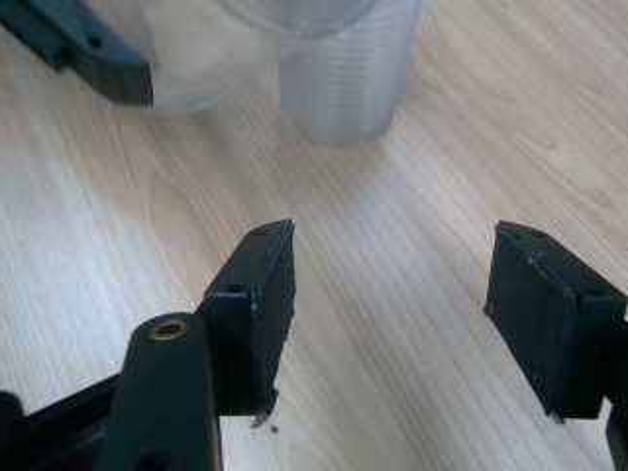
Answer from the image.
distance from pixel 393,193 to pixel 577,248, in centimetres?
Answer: I get 11.0 centimetres.
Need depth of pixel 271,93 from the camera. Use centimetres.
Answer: Looks like 27.1 centimetres.
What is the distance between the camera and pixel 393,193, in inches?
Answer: Roughly 9.5 inches.
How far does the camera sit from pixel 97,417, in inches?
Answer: It's about 2.6 inches away.
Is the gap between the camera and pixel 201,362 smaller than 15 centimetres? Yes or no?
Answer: Yes.
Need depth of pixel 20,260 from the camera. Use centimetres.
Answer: Roughly 22.4 centimetres.
